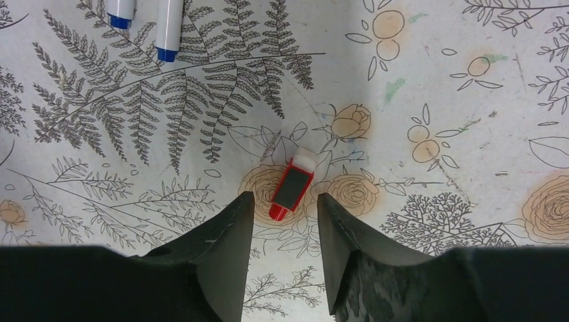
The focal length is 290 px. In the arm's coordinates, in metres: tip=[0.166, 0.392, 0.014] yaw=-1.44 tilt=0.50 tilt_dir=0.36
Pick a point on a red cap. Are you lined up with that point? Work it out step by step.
Red cap: at (277, 212)
Where the gripper would land: (285, 199)
Offset right in the picture: about -0.004 m
Offset up in the picture: about -0.009 m
Picture right, in the arm's axes = (cos(yaw), sin(yaw)) = (cos(-1.44), sin(-1.44)) = (0.130, -0.991)
Picture up, in the arm's axes = (-sin(yaw), cos(yaw)) = (0.991, 0.130)
Move = offset right * picture right + offset up * picture up = -0.004 * (0.130, -0.991) + (-0.009) * (0.991, 0.130) = (-0.009, 0.003) m
Goal = tip + move = (0.166, 0.392) + (-0.009, 0.003) = (0.157, 0.395) m
Length of the move = sqrt((-0.009)^2 + 0.003^2) = 0.009 m
Lined up (within 0.02 m)? 0.009 < 0.02, so yes
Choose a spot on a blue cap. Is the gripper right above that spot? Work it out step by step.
Blue cap: at (119, 23)
Where the gripper would land: (285, 199)
Offset right in the picture: about -0.072 m
Offset up in the picture: about 0.084 m
Picture right, in the arm's axes = (cos(yaw), sin(yaw)) = (cos(-1.44), sin(-1.44)) = (0.130, -0.991)
Picture up, in the arm's axes = (-sin(yaw), cos(yaw)) = (0.991, 0.130)
Move = offset right * picture right + offset up * picture up = -0.072 * (0.130, -0.991) + 0.084 * (0.991, 0.130) = (0.074, 0.082) m
Goal = tip + move = (0.166, 0.392) + (0.074, 0.082) = (0.240, 0.474) m
Length of the move = sqrt(0.074^2 + 0.082^2) = 0.110 m
Lined up (within 0.02 m)? 0.110 >= 0.02, so no
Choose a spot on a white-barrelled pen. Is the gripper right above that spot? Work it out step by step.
White-barrelled pen: at (168, 40)
Where the gripper would land: (285, 199)
Offset right in the picture: about -0.049 m
Offset up in the picture: about 0.076 m
Picture right, in the arm's axes = (cos(yaw), sin(yaw)) = (cos(-1.44), sin(-1.44)) = (0.130, -0.991)
Picture up, in the arm's axes = (-sin(yaw), cos(yaw)) = (0.991, 0.130)
Move = offset right * picture right + offset up * picture up = -0.049 * (0.130, -0.991) + 0.076 * (0.991, 0.130) = (0.069, 0.058) m
Goal = tip + move = (0.166, 0.392) + (0.069, 0.058) = (0.235, 0.450) m
Length of the move = sqrt(0.069^2 + 0.058^2) = 0.090 m
Lined up (within 0.02 m)? 0.090 >= 0.02, so no
